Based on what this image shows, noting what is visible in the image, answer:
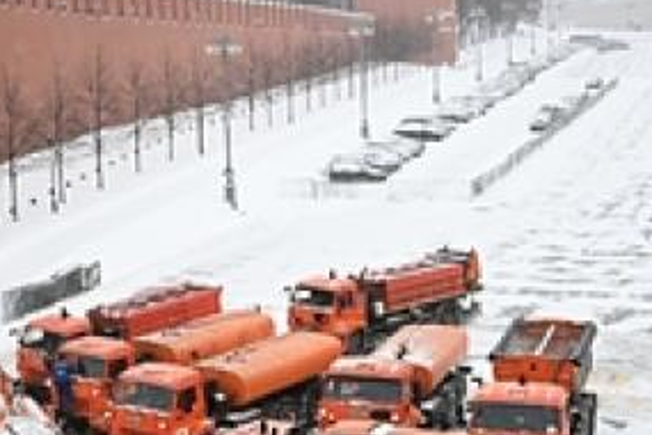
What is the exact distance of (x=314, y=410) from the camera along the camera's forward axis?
77.0 feet

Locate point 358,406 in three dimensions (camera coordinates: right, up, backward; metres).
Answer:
(0.47, -2.75, -20.95)

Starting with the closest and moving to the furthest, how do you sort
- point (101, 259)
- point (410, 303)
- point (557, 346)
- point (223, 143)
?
point (557, 346)
point (410, 303)
point (101, 259)
point (223, 143)

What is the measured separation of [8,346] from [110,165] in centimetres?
2562

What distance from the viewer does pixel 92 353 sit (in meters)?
23.2

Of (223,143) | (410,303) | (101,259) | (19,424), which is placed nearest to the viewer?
(19,424)

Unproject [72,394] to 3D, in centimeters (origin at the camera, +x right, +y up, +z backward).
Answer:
(-409, -286, -2313)

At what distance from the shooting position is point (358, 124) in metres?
68.9

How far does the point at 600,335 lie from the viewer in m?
29.7

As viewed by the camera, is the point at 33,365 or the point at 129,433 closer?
the point at 129,433

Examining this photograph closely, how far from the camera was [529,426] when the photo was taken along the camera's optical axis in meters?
19.0

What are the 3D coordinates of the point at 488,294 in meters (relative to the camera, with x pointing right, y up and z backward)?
(3.83, -1.81, -33.91)

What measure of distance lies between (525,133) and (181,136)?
1566 centimetres

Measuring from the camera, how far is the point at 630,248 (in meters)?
39.8

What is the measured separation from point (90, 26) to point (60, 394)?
42064mm

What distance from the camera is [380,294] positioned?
1117 inches

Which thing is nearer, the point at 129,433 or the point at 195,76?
the point at 129,433

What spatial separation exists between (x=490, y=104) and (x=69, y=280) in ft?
152

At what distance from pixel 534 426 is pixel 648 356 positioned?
9.72 metres

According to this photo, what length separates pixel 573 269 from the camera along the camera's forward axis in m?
36.9

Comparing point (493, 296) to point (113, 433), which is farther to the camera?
point (493, 296)

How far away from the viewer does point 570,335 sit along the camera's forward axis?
2303 centimetres

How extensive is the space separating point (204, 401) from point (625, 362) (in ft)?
31.3
